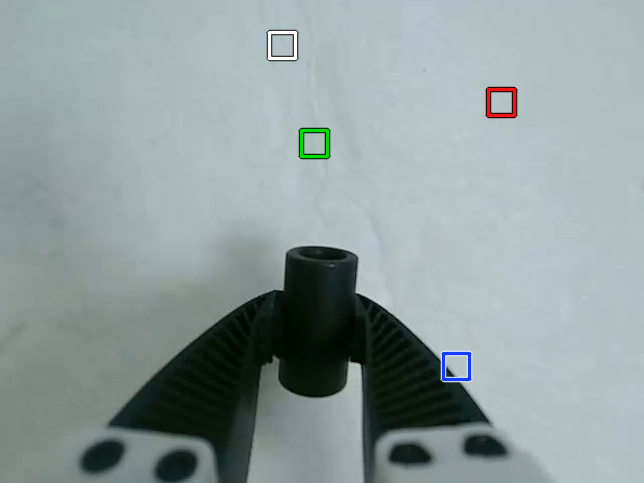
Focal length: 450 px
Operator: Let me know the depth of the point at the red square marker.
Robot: Approximately 0.161 m
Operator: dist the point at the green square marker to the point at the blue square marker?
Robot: Approximately 0.090 m
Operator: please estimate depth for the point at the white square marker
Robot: Approximately 0.165 m
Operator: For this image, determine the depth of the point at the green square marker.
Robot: Approximately 0.160 m
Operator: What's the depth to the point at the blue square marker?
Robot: Approximately 0.149 m
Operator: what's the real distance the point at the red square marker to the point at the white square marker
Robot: Approximately 0.081 m
